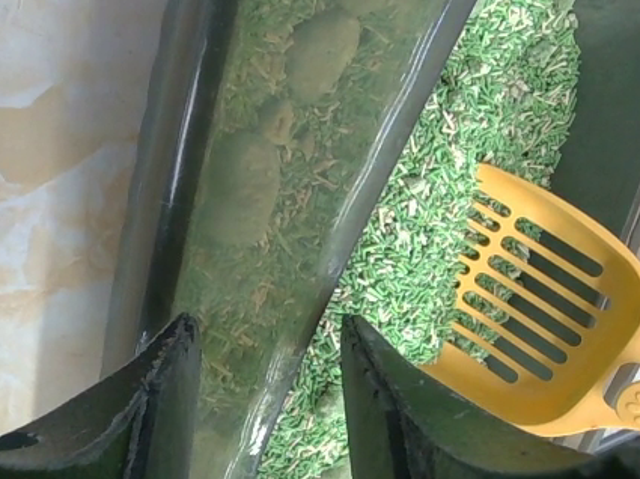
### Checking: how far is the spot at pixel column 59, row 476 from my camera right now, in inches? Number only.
2.0

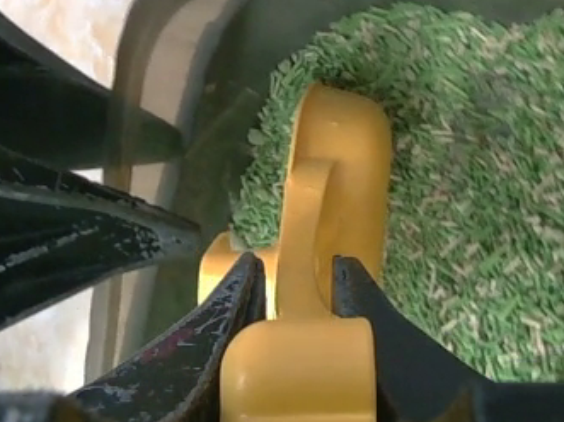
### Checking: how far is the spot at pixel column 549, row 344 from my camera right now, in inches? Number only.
7.8

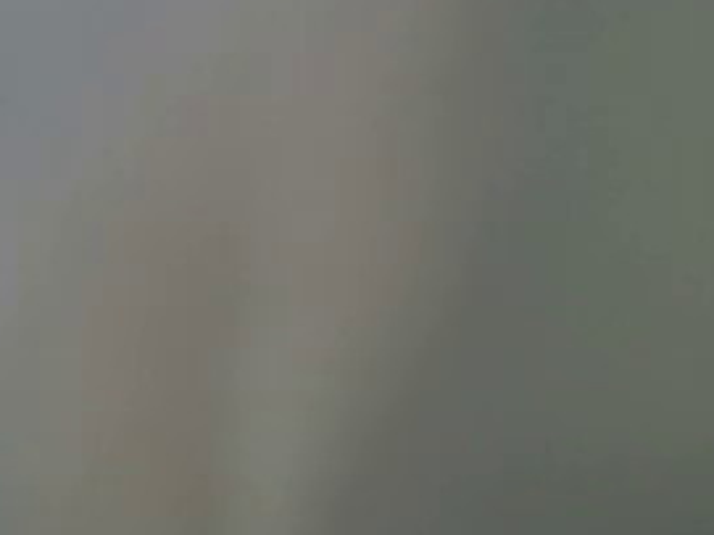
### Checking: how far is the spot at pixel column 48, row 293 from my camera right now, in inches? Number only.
0.9

